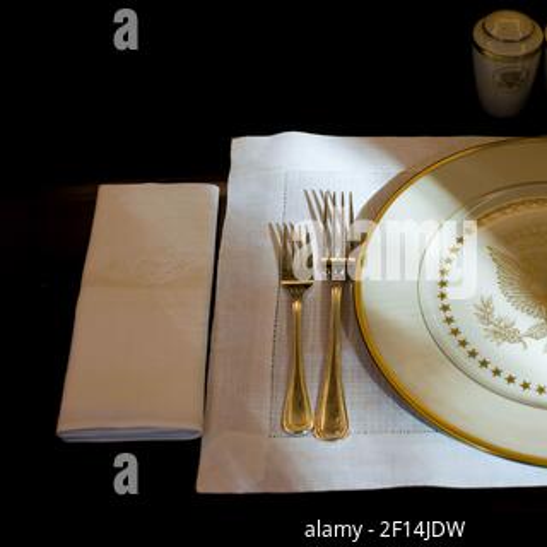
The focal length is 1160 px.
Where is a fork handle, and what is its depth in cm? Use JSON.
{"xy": [332, 380], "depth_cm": 84.1}
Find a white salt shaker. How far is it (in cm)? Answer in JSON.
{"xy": [505, 60], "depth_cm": 92.3}
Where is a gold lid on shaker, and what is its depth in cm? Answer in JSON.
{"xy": [506, 35], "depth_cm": 91.9}
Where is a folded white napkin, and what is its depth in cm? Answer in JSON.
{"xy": [142, 315], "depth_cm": 86.8}
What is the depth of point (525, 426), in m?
0.805
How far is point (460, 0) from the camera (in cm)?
108.6
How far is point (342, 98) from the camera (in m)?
1.035
